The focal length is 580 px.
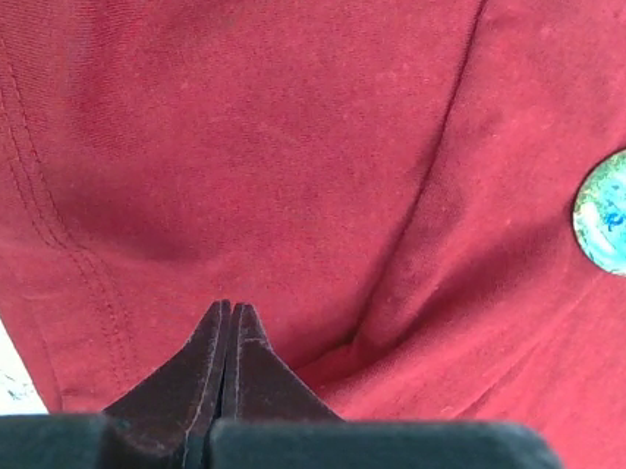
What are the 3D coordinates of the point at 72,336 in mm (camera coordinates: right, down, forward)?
(-74, 31, 170)

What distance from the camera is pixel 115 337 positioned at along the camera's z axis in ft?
0.572

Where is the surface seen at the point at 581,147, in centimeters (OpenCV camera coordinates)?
(8.5, -2.8, 19.2)

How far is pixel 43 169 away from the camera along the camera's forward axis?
0.140m

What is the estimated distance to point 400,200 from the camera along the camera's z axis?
0.182 metres

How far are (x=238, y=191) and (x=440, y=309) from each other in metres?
0.076

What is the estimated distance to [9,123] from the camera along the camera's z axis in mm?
133

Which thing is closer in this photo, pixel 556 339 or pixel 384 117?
pixel 384 117

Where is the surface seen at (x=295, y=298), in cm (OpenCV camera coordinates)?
(-0.6, 2.1, 18.5)

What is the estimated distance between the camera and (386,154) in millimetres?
174

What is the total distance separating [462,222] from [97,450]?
0.164m

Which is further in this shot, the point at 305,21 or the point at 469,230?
the point at 469,230

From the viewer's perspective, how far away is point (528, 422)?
0.806 ft

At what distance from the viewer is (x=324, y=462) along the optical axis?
0.032 metres

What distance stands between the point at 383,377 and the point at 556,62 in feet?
0.354

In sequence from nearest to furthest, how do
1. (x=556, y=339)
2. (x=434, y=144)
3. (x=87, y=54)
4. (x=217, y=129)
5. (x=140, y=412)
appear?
(x=140, y=412), (x=87, y=54), (x=217, y=129), (x=434, y=144), (x=556, y=339)

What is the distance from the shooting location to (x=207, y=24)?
5.55 inches

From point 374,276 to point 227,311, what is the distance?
0.069 metres

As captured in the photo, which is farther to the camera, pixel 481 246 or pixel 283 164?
pixel 481 246

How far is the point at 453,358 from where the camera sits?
0.630 ft

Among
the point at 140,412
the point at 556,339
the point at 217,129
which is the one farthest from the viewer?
the point at 556,339

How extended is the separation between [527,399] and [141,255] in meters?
0.166

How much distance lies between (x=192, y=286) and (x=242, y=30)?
0.076 m
